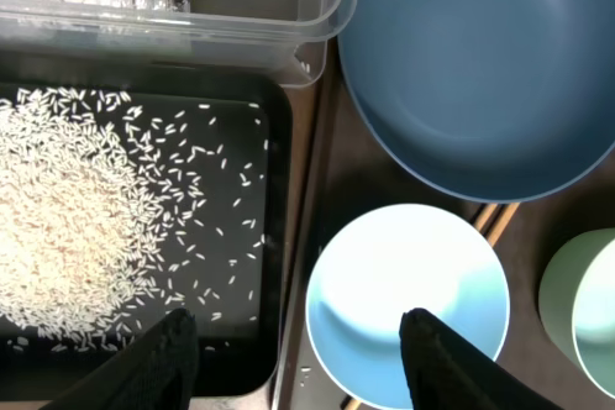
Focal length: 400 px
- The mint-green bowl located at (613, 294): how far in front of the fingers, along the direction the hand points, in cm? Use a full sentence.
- Counting only the direction the gripper points, the mint-green bowl located at (613, 294) is ahead of the jaw tips by 16.9 centimetres.
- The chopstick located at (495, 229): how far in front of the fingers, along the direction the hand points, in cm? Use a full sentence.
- Counting only the direction the gripper points, the chopstick located at (495, 229) is ahead of the jaw tips by 17.6 centimetres.
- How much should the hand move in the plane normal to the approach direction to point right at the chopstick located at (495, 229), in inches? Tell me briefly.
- Move 5.7 inches to the right and 3.2 inches down.
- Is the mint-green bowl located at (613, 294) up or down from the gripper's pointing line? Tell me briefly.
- It's down.
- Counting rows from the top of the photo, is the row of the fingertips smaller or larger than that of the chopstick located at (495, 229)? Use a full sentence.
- The row number is larger for the fingertips.
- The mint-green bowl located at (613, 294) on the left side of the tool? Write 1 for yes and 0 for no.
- 0
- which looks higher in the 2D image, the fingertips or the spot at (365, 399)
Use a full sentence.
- In the 2D image, the fingertips appear higher than the spot at (365, 399).
